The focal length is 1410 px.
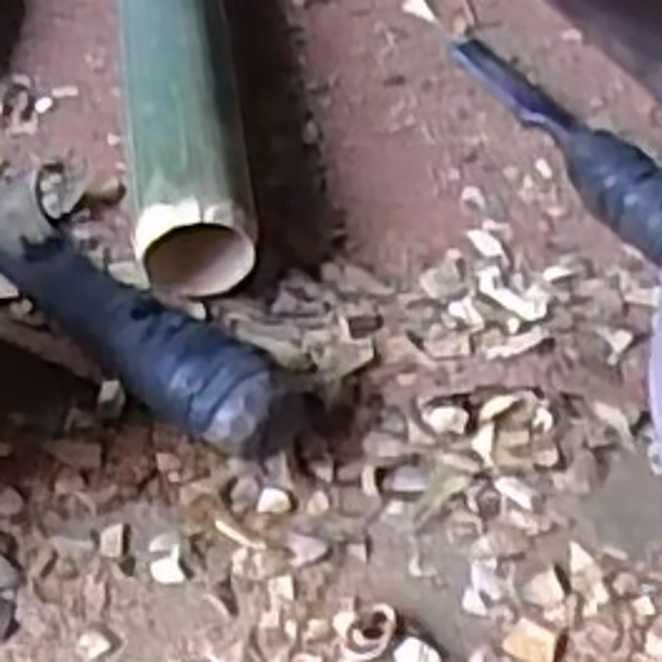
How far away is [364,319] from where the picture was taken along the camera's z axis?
2.096ft

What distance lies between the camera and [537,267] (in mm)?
670

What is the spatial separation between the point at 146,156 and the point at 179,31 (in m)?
0.088

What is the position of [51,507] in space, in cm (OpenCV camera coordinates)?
(-11.4, 7.2, 57.1)

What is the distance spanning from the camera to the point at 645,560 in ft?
1.919

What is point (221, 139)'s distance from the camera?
62.7cm

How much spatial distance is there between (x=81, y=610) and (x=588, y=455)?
0.725 feet

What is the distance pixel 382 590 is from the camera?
567 mm

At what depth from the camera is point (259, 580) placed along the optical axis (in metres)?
0.563

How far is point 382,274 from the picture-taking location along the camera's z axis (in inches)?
26.06

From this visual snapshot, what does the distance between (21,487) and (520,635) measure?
0.676 feet

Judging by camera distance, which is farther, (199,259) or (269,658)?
(199,259)

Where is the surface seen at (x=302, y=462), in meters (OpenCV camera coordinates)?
(-0.012, 0.055, 0.596)

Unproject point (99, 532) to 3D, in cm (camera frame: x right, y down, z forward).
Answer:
(-9.4, 8.2, 56.9)

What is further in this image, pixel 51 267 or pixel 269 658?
pixel 51 267

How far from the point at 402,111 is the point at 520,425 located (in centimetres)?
19.6

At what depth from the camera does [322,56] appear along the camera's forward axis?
75.3 centimetres

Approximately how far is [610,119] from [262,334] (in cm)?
23.0

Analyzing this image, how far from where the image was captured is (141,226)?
0.605 m

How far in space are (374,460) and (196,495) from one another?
7.7cm

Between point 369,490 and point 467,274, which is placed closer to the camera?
point 369,490
